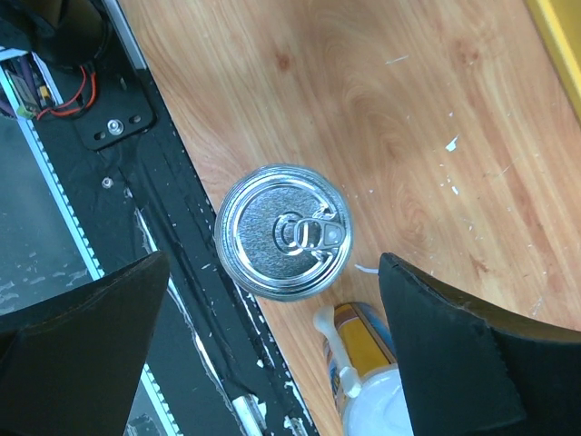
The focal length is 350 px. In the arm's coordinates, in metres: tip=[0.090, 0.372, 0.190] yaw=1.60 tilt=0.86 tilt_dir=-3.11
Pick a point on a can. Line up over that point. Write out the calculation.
Can: at (283, 235)
Where the gripper would land: (277, 246)
Offset right in the picture: about 0.004 m
Offset up in the picture: about 0.007 m
Picture right, in the arm's axes = (cos(yaw), sin(yaw)) = (cos(1.60), sin(1.60)) = (-0.029, 1.000)
Picture up, in the arm's axes = (-sin(yaw), cos(yaw)) = (-1.000, -0.029)
Move = offset right * picture right + offset up * picture up = 0.004 * (-0.029, 1.000) + 0.007 * (-1.000, -0.029) = (-0.007, 0.004) m
Goal = tip + move = (0.090, 0.372) + (-0.007, 0.004) = (0.083, 0.376) m
Length of the move = sqrt((-0.007)^2 + 0.004^2) = 0.008 m
Lined up already (within 0.02 m)? 0.008 < 0.02, so yes
